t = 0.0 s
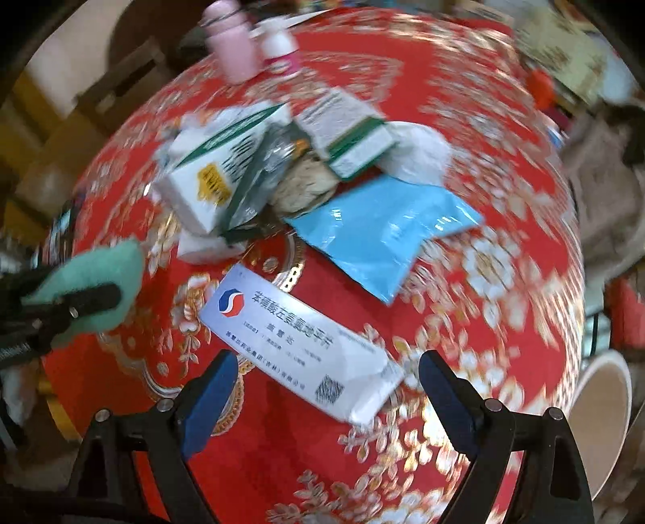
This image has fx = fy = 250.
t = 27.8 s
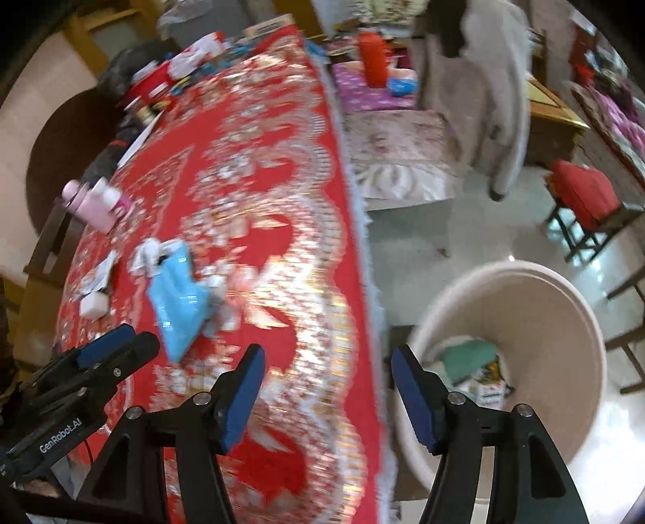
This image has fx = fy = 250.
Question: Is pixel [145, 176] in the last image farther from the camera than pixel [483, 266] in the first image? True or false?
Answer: True

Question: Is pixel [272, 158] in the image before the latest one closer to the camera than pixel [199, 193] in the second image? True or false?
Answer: True

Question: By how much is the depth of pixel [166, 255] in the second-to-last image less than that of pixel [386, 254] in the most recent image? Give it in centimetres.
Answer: 84.1 cm

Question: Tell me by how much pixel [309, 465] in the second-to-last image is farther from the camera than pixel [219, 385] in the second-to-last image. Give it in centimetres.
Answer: 3.7 cm

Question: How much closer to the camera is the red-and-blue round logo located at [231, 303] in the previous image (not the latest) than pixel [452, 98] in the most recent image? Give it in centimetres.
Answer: 32.1 cm

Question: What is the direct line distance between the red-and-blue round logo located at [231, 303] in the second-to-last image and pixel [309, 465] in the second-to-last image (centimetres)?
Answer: 12.0 cm

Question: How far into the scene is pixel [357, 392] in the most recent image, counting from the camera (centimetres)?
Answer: 17.5 cm

